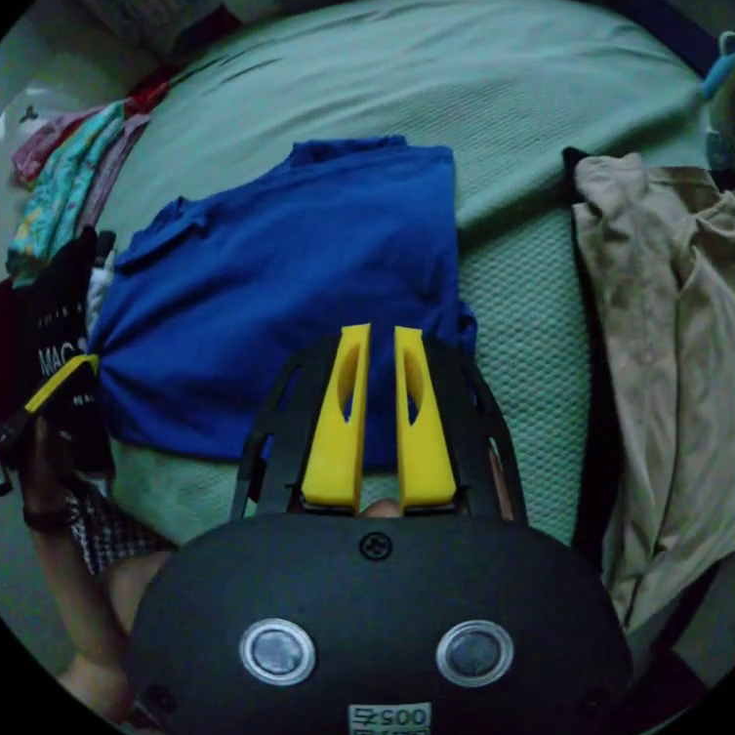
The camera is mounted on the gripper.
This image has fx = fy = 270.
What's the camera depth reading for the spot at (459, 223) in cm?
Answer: 20.0 cm
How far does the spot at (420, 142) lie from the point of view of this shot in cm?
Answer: 23.8 cm
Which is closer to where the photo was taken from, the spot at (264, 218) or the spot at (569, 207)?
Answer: The spot at (569, 207)
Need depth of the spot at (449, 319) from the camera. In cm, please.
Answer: 19.9 cm
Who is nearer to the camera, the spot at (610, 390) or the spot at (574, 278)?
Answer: The spot at (610, 390)
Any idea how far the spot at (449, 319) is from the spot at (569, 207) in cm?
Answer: 17.0 cm
